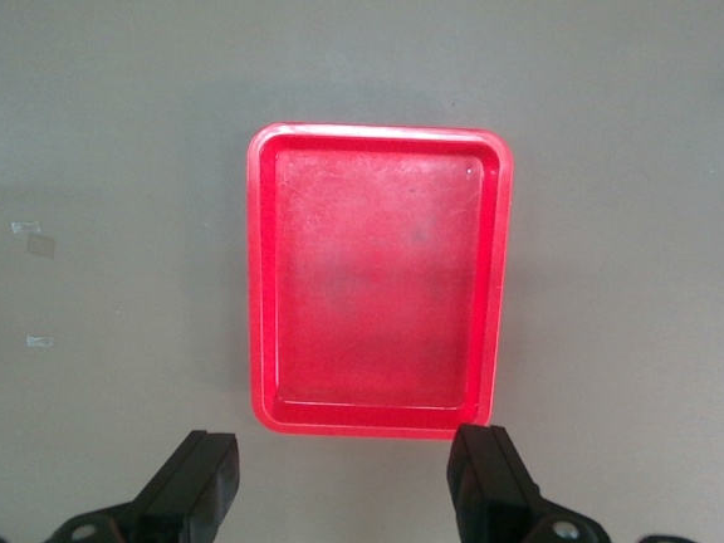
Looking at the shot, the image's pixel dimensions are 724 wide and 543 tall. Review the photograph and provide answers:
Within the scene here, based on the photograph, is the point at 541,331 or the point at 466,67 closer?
the point at 466,67

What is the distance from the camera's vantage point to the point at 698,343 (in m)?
0.53

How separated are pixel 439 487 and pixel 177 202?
17.51 inches

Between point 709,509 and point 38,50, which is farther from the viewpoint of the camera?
point 709,509

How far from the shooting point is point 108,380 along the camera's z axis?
0.57 metres

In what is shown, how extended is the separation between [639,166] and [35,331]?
2.267 feet

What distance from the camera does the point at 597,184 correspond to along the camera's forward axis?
0.50 metres

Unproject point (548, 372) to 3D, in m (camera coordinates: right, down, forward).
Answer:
(0.213, 0.115, 0.542)

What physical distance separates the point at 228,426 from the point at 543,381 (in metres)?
0.37

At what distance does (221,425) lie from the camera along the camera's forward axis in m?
0.57

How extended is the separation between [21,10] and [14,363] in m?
0.38

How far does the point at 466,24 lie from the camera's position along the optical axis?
483 millimetres

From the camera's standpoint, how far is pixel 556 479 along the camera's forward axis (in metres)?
0.57

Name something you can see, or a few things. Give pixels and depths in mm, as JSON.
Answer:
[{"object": "red tray", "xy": [378, 275], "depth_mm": 532}]

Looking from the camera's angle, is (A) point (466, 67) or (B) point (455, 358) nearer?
(A) point (466, 67)

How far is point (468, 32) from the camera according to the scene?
48.5 cm

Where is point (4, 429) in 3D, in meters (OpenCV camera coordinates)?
(-0.429, 0.190, 0.590)

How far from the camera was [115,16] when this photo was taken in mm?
501
